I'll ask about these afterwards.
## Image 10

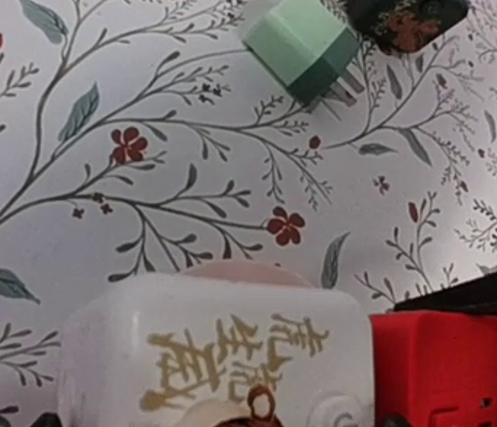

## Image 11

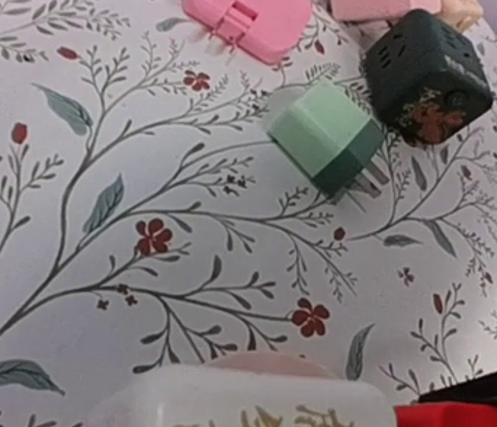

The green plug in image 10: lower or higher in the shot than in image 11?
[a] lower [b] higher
[b]
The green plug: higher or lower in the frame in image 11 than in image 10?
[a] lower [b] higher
[a]
